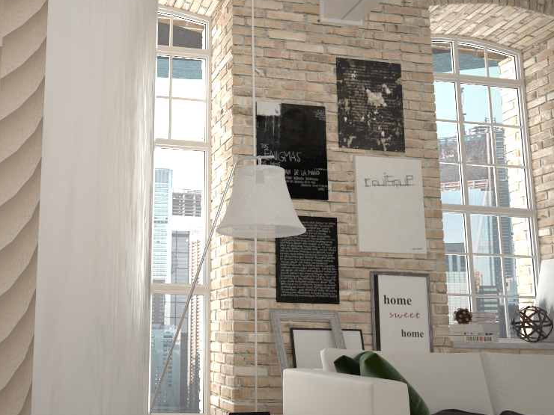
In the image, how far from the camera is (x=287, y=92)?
18.2ft

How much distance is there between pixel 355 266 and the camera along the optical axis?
5.47 m

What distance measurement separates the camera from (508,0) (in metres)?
6.47

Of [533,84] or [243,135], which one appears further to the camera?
[533,84]

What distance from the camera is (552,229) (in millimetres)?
6759

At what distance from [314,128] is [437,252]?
1.41m

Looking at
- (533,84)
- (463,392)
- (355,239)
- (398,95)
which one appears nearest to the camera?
(463,392)

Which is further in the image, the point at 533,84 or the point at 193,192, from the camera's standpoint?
the point at 533,84

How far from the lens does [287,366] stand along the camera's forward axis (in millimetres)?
4918

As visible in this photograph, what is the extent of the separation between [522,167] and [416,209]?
6.16 feet

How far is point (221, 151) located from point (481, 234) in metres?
2.72

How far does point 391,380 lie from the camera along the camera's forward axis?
123 inches

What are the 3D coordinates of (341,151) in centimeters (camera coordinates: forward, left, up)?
(561, -51, 46)

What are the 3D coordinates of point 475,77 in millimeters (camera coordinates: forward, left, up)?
(7021, -1907, 1282)

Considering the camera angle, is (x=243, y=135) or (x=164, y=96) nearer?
(x=243, y=135)

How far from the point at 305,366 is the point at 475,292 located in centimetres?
225

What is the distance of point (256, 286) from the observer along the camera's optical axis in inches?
202

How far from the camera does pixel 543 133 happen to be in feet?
22.7

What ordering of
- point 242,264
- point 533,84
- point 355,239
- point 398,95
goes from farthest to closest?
point 533,84 → point 398,95 → point 355,239 → point 242,264

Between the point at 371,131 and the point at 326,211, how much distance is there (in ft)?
2.67

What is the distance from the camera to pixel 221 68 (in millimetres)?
5728

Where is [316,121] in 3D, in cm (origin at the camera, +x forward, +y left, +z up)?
(555, -31, 70)

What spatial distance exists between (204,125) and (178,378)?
221 centimetres
